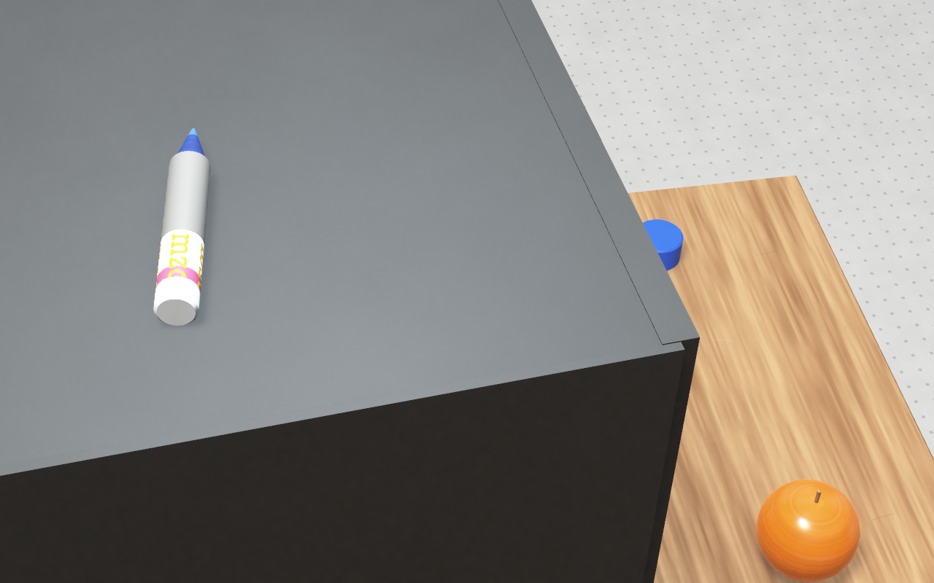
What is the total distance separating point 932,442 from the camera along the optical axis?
233.7cm

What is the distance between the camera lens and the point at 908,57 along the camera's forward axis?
9.699 feet

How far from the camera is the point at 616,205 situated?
1.912 feet

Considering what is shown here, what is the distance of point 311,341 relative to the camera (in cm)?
53.4

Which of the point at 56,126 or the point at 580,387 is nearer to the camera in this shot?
the point at 580,387

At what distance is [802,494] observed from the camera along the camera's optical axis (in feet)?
3.288

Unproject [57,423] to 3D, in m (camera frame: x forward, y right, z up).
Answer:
(0.507, -0.124, -0.040)

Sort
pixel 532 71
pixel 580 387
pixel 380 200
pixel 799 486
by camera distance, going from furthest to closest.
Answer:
pixel 799 486 → pixel 532 71 → pixel 380 200 → pixel 580 387

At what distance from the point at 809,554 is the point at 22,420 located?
598 millimetres

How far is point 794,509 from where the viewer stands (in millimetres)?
996

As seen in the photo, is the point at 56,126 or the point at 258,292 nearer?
the point at 258,292

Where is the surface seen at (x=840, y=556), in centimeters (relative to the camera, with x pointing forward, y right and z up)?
(99.3, 22.1, -15.7)

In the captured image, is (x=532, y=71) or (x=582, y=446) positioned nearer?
(x=582, y=446)

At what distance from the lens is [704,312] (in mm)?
1184

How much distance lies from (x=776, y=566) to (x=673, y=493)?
90 mm

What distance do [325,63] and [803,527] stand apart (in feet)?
1.607

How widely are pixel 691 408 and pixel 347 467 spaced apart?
2.026 ft

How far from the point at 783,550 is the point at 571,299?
494mm

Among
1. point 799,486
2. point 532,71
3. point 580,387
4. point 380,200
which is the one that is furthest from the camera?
point 799,486

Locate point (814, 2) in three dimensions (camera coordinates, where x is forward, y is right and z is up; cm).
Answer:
(306.5, 63.5, 52.8)

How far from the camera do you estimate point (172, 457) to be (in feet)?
1.665

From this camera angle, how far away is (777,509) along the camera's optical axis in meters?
1.002

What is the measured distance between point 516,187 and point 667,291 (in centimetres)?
7.0
